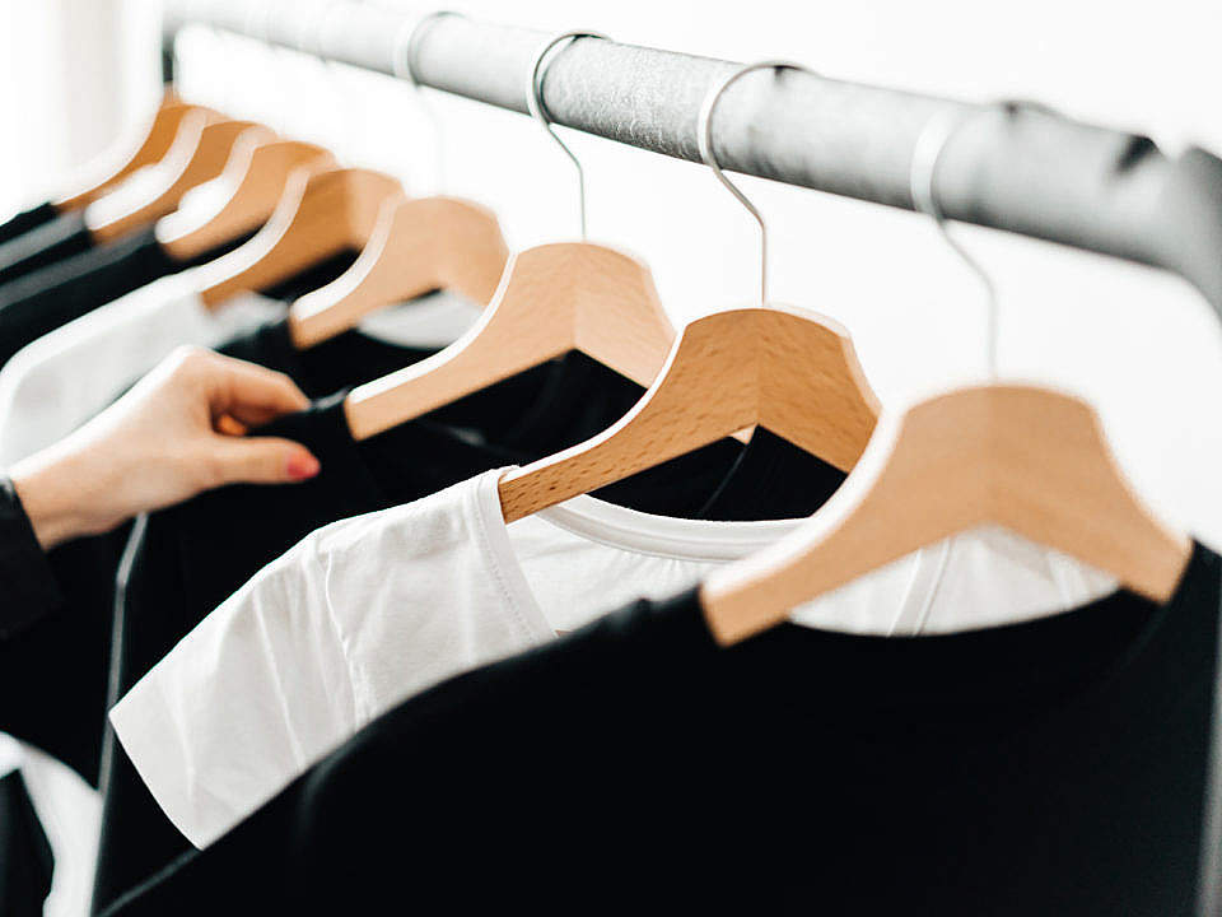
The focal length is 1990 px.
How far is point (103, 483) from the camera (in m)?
1.37
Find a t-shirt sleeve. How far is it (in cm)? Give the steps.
Position in the image: (242, 699)
Edges: (166, 810), (325, 578)
Size in pixels = sqrt((325 - 166)**2 + (810 - 578)**2) = 281 px
True size ~ 17.1 cm
Depth = focal length * true size / size in pixels = 1990 * 17.1 / 281 = 121.1 cm
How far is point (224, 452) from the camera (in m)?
1.34
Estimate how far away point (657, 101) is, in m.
1.20
